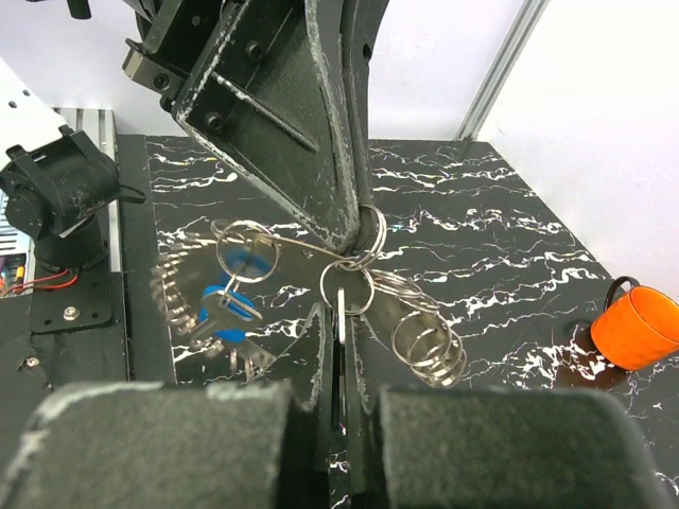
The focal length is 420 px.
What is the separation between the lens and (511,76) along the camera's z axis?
33.28 inches

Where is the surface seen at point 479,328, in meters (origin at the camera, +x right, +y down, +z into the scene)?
(0.179, 0.092, 0.549)

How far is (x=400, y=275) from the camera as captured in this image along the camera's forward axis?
0.57 metres

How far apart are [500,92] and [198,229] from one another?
27.39 inches

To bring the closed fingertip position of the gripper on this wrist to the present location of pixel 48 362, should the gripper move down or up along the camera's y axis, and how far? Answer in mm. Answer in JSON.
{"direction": "down", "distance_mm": 76}

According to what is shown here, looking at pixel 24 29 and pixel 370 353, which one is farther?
pixel 24 29

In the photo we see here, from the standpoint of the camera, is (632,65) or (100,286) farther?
(632,65)

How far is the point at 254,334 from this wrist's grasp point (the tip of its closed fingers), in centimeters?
33.1

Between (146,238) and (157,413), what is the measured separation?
53.3cm

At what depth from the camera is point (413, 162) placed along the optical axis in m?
0.79

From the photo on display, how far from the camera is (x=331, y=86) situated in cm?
13.8

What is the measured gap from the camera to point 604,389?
0.53m

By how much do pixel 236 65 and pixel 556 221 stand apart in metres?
0.77

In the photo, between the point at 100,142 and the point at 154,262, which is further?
the point at 100,142

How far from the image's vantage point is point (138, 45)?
0.478ft

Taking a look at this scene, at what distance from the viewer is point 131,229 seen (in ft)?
1.69

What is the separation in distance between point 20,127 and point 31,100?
2.7 cm

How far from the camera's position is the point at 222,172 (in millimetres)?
626

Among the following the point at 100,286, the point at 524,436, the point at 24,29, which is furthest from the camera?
the point at 24,29

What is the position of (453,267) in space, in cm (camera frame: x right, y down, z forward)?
(16.2, 1.3, 61.4)

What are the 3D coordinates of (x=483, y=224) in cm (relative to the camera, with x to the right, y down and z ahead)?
(23.9, -5.9, 71.0)

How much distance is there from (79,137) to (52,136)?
20 millimetres

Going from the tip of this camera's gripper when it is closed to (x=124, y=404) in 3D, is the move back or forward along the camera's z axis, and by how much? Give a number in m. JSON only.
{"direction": "back", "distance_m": 0.116}

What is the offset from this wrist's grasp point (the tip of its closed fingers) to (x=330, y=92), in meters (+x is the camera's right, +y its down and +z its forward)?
(-0.003, -0.075, -0.011)

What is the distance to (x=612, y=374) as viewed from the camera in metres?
0.55

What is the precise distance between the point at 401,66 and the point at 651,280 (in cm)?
56.2

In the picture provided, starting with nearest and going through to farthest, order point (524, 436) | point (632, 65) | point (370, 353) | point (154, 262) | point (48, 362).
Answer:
point (524, 436) → point (370, 353) → point (48, 362) → point (154, 262) → point (632, 65)
